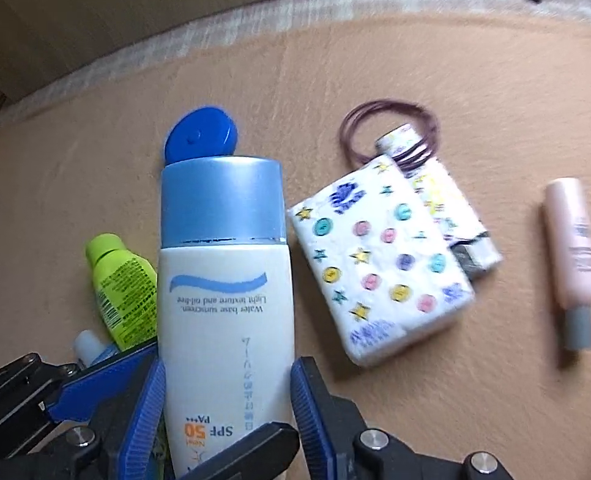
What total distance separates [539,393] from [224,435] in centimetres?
13.0

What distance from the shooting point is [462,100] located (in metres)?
0.183

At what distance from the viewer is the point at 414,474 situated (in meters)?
0.065

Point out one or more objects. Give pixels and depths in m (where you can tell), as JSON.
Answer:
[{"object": "button-print tissue pack", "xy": [377, 266], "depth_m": 0.143}, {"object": "white sunscreen bottle", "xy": [224, 273], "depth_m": 0.104}, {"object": "pink tube", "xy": [573, 243]}]

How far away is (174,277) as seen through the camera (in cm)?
10.5

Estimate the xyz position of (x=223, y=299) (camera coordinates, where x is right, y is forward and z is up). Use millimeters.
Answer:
(-20, 103, -17)

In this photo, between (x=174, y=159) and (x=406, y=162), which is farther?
(x=174, y=159)

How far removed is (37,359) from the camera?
0.387 feet

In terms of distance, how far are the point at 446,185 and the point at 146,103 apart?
0.788ft

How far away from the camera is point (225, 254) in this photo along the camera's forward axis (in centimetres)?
10.5

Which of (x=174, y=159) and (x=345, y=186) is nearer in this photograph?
(x=345, y=186)

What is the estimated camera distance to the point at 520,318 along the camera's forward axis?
0.462ft

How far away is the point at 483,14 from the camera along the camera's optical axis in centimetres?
19.5

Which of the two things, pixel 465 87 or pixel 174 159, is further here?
pixel 174 159

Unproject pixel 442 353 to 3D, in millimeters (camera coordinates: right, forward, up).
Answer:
(65, 149, -46)

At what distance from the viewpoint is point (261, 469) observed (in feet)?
0.287

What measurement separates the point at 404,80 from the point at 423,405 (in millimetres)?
170

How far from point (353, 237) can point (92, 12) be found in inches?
13.89
